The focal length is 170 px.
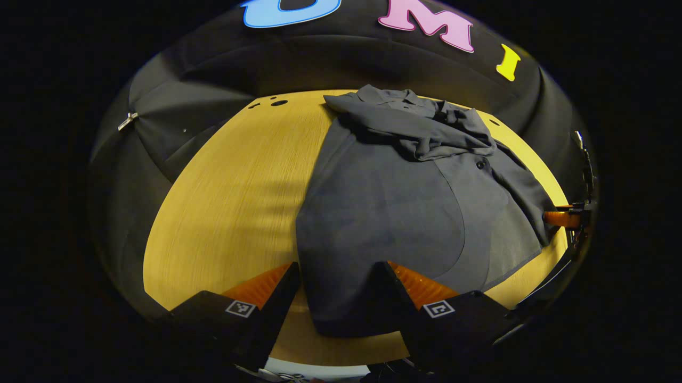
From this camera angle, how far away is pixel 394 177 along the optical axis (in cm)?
21.1

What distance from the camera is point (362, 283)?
134 mm

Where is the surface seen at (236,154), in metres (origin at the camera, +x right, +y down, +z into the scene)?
(-0.190, -0.087, 0.263)

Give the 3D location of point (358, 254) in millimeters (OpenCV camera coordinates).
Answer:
(17, 62, 152)

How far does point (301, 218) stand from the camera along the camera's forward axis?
0.18 m

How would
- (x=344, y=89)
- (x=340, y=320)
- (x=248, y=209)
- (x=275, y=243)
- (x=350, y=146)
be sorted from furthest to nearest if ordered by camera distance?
(x=344, y=89), (x=350, y=146), (x=248, y=209), (x=275, y=243), (x=340, y=320)

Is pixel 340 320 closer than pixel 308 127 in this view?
Yes

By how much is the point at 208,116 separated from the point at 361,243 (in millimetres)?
680

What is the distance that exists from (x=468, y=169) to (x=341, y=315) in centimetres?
28.2

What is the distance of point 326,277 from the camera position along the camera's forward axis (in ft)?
0.45

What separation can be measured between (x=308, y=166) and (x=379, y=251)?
15.7cm

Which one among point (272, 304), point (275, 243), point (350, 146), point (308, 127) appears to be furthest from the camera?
point (308, 127)

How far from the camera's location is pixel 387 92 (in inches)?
18.28

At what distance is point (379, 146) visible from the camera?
251 millimetres

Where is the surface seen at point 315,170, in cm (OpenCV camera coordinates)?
(-3.4, -3.9, 22.3)

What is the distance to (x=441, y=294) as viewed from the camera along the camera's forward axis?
0.08 m

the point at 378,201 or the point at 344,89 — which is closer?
the point at 378,201

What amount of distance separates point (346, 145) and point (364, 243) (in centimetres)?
17.0

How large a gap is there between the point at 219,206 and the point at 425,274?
26.3 cm

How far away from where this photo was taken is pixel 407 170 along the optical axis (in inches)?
8.58

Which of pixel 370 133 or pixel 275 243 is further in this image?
pixel 370 133

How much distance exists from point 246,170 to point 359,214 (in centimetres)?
18.6

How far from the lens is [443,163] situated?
22.7 cm
